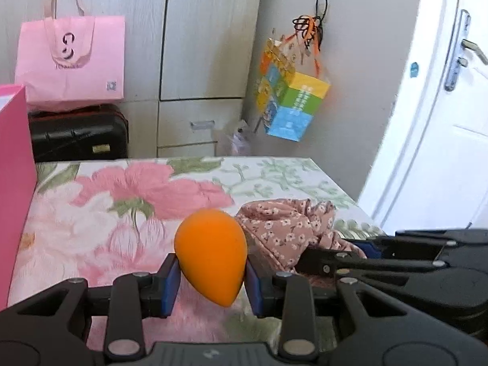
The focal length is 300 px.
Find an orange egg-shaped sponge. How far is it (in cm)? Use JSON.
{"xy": [211, 248], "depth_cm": 13.8}
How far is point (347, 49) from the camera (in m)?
0.621
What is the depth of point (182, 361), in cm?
5.5
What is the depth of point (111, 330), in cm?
6.6
